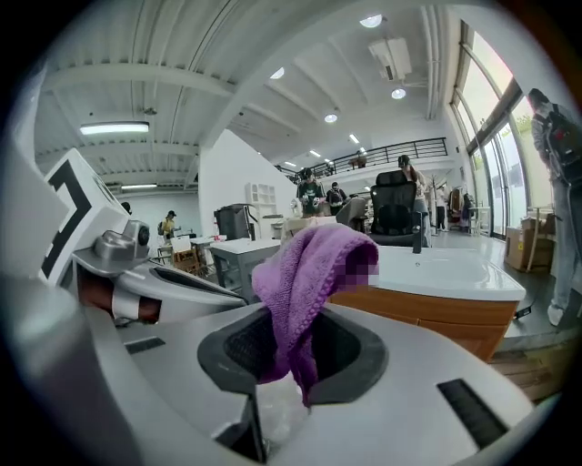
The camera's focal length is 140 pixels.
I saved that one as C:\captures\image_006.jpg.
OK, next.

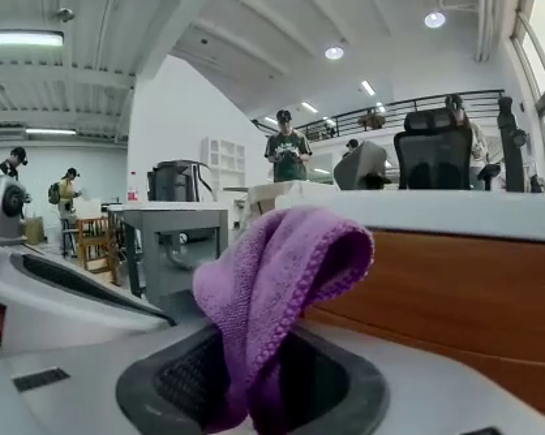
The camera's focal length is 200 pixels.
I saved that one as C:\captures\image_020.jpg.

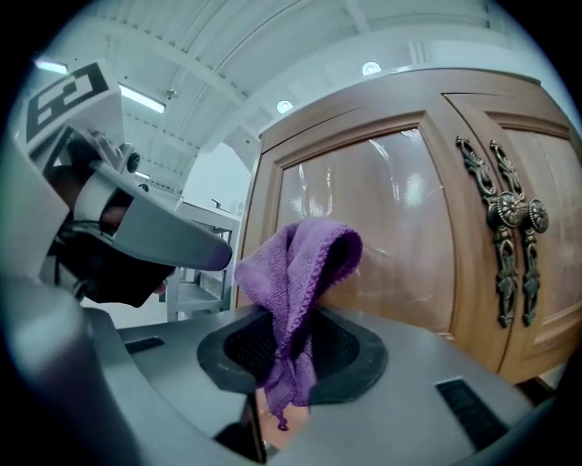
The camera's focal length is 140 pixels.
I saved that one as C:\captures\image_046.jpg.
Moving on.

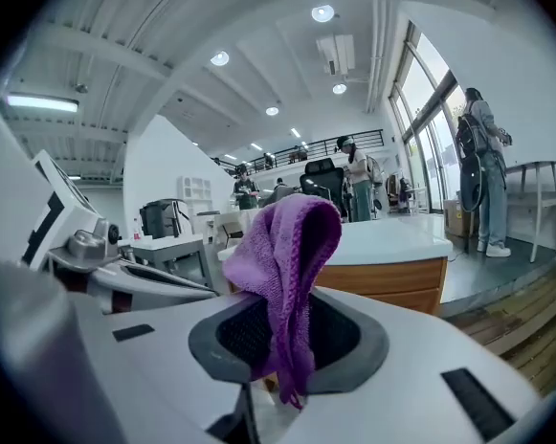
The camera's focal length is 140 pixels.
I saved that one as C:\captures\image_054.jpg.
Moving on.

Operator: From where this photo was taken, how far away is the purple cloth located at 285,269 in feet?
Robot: 0.3
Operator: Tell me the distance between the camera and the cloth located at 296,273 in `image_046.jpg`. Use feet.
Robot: 0.3
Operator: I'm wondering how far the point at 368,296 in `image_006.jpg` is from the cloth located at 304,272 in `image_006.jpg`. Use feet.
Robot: 1.2
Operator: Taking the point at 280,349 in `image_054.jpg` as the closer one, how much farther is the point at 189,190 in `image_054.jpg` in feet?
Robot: 11.4
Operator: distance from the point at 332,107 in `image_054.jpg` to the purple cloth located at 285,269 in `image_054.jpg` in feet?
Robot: 22.8
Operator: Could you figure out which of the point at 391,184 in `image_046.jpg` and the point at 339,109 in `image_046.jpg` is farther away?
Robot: point at 339,109 in `image_046.jpg`
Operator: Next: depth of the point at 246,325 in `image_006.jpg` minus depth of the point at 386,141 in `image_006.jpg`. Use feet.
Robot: -13.7
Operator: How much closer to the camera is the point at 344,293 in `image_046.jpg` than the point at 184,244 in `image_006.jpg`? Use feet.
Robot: 5.1
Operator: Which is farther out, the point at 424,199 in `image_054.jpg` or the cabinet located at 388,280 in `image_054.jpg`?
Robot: point at 424,199 in `image_054.jpg`
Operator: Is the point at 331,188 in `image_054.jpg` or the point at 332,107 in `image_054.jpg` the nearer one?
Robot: point at 331,188 in `image_054.jpg`
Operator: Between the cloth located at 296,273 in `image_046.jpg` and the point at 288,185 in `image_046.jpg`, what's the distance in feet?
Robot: 0.4
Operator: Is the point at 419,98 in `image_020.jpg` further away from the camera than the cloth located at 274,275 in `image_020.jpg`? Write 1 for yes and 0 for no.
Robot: 1
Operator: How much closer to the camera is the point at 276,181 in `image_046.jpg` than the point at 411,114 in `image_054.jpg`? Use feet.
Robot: 7.6
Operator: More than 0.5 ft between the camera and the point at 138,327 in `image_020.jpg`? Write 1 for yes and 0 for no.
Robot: 0
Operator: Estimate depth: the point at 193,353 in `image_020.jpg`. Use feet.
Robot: 0.2
